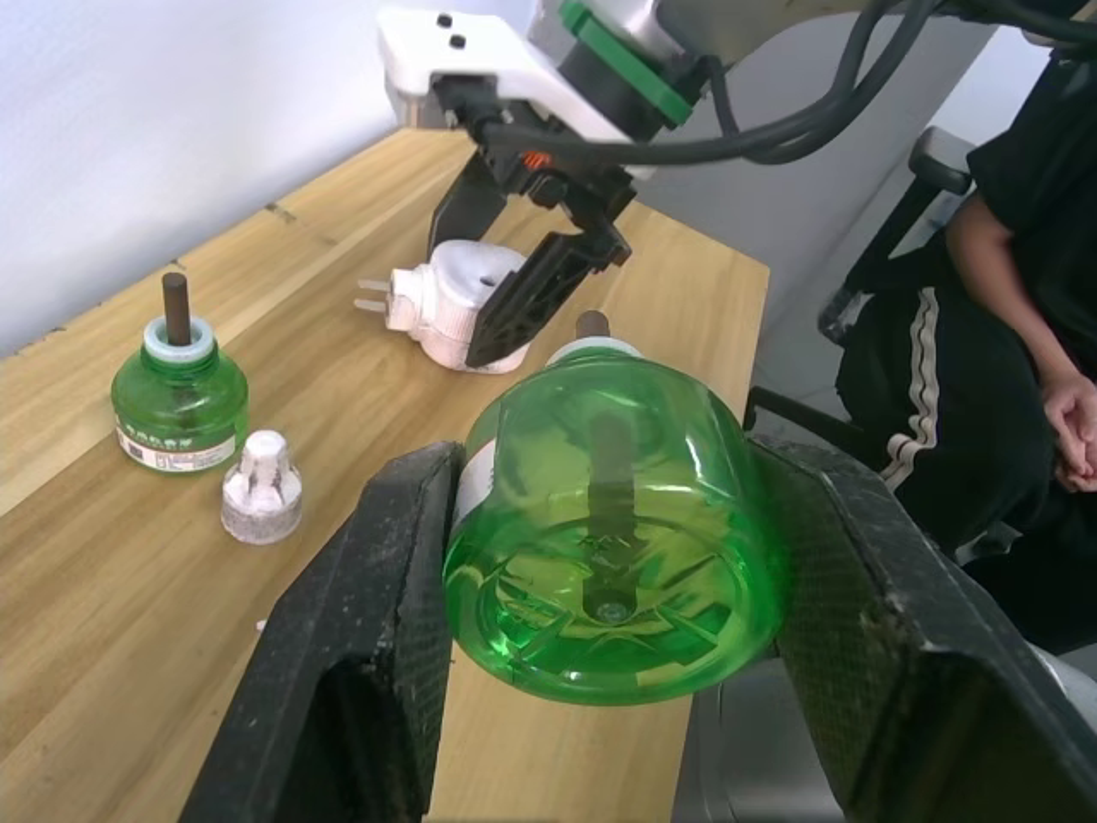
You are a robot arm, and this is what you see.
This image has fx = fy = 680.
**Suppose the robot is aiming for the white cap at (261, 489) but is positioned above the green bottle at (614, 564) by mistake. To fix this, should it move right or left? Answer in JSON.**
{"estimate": "left"}

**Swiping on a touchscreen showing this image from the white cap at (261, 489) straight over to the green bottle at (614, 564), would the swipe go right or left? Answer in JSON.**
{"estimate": "right"}

